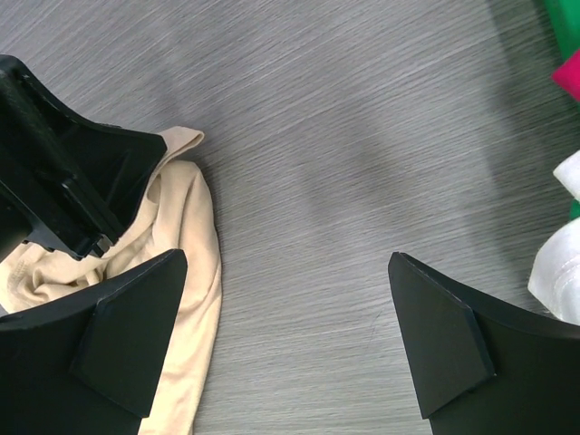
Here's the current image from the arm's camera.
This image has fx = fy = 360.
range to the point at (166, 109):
320mm.
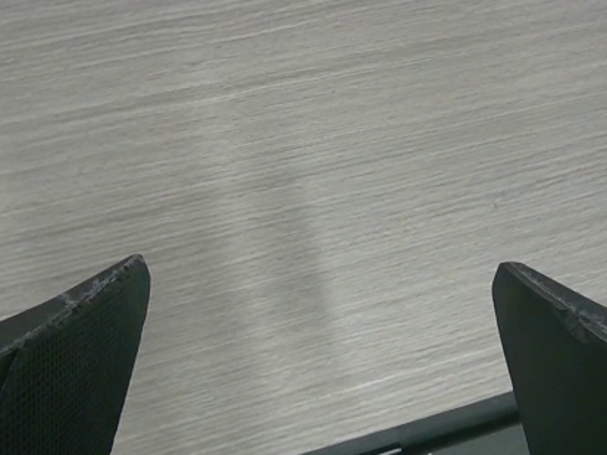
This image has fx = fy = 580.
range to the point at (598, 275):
374mm.
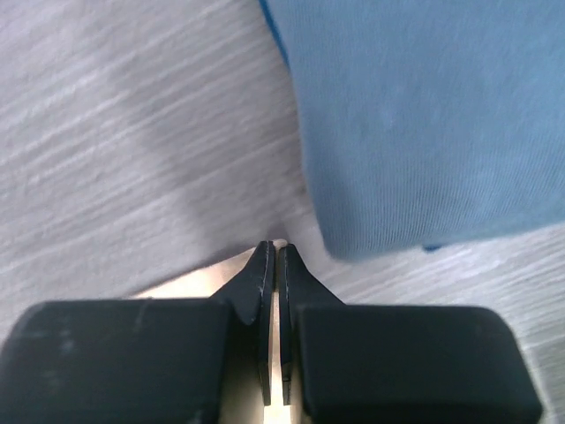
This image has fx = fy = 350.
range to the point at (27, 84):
148mm.
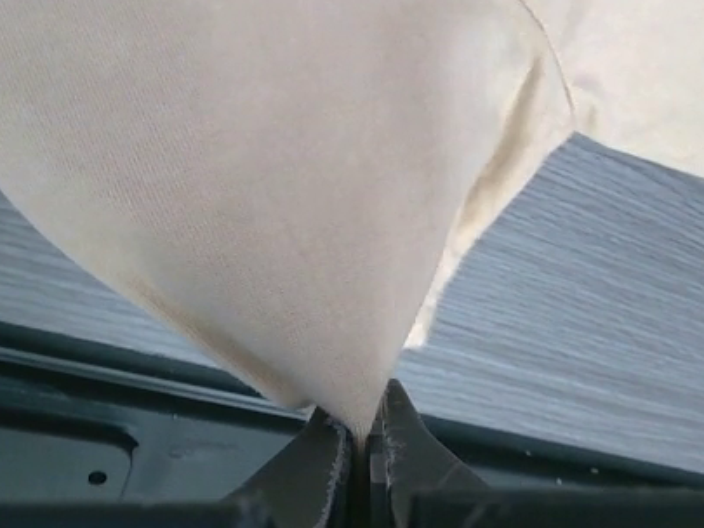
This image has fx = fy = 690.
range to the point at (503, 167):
233mm.
